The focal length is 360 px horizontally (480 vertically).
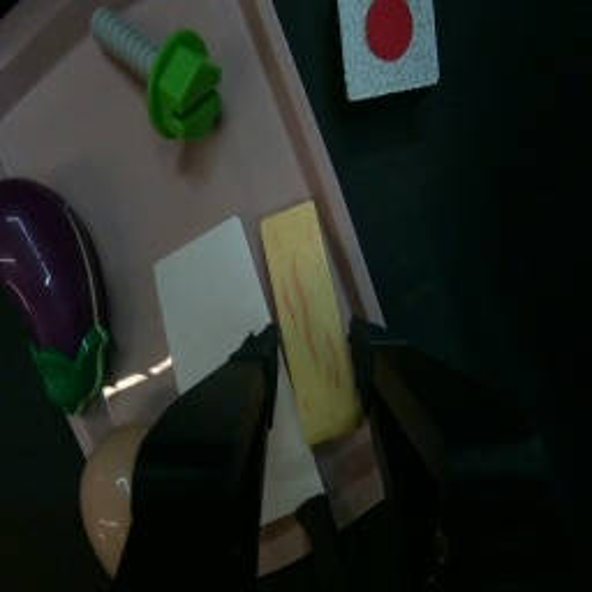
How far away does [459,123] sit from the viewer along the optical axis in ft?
0.53

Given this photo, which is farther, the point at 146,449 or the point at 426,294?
the point at 426,294

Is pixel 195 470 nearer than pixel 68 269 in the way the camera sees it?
Yes

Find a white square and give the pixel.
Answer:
(209,290)

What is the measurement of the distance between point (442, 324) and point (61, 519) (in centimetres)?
20.5

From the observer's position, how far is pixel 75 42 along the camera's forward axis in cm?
17.0

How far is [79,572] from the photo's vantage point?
0.19 metres

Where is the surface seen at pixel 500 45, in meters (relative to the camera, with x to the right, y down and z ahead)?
(0.091, -0.084, 0.159)

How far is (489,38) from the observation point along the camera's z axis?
15.9 cm

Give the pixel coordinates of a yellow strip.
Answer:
[301,278]

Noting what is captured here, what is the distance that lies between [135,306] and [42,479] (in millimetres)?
86

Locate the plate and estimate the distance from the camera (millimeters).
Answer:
(269,139), 167 millimeters

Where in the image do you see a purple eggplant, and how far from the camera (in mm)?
[47,269], 151 mm

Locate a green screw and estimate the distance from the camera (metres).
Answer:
(163, 70), 0.136 metres

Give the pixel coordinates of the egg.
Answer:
(112, 498)

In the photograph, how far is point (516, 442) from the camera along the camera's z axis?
7.2 cm

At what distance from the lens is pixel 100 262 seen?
17.6cm

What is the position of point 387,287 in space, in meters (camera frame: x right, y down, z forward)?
(0.042, -0.003, 0.167)

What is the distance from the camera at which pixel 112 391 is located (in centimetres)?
17.9

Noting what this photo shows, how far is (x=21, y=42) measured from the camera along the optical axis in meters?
0.16

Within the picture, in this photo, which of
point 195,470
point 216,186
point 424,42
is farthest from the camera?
point 216,186

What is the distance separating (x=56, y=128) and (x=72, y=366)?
0.290ft
